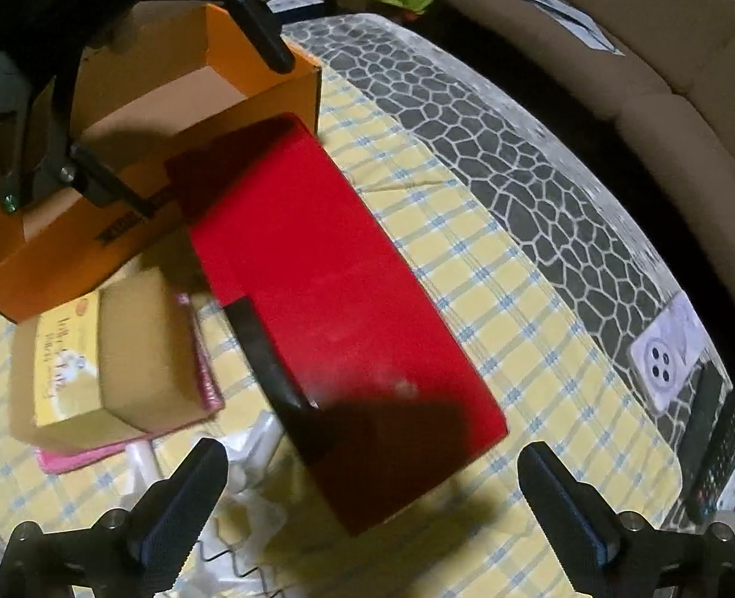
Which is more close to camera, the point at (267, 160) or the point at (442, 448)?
point at (442, 448)
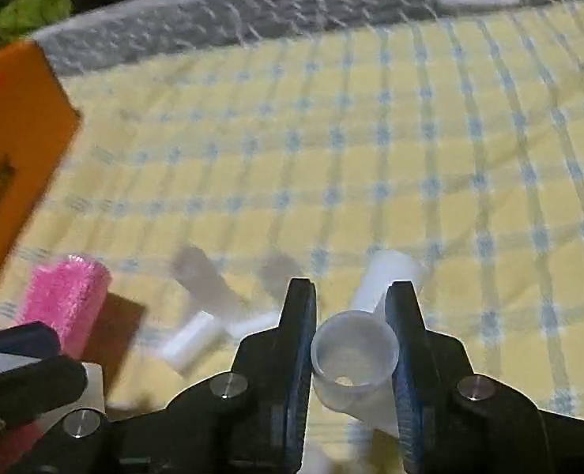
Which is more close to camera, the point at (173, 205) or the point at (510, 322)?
point at (510, 322)
